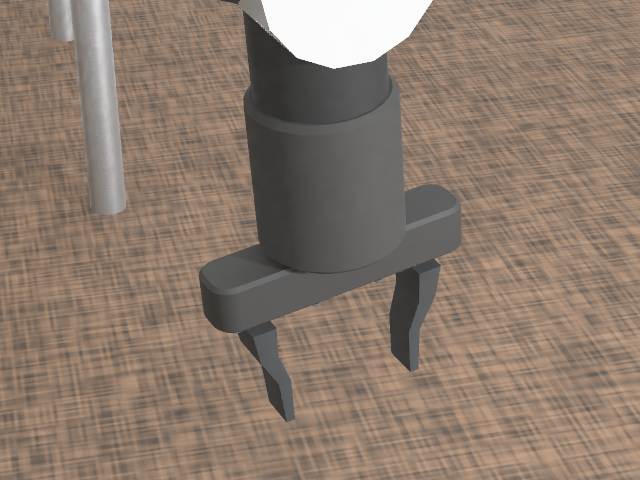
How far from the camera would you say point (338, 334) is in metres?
1.07

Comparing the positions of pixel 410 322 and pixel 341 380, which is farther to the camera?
pixel 341 380

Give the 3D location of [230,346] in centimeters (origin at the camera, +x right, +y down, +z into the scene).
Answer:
(-6.0, 7.1, 106.0)

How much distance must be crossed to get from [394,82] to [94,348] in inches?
16.45

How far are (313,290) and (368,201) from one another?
0.06 meters

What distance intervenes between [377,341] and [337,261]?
34.7cm

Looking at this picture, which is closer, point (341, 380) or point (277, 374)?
point (277, 374)

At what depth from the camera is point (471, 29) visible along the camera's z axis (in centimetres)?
156.5

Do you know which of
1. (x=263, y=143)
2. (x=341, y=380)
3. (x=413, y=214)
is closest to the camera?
(x=263, y=143)

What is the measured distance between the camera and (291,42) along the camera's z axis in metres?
0.64

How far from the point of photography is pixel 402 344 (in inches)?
31.82

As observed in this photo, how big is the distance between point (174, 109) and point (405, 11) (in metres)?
0.77

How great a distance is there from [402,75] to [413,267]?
704mm

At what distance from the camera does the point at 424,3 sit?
2.152ft

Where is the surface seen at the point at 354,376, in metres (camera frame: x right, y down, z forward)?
(0.022, 0.088, 1.025)

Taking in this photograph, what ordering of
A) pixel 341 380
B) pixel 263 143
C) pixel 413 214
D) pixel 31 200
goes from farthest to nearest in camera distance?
pixel 31 200 → pixel 341 380 → pixel 413 214 → pixel 263 143

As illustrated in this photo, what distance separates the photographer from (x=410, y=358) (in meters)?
0.81

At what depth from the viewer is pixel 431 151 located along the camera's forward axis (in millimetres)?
1320

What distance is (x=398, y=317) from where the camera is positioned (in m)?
0.80

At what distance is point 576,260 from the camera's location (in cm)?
115.3

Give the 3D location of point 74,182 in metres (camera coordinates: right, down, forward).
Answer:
(-0.197, -0.046, 1.282)

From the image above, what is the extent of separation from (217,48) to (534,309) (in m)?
0.55

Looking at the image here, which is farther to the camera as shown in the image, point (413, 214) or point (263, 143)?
point (413, 214)
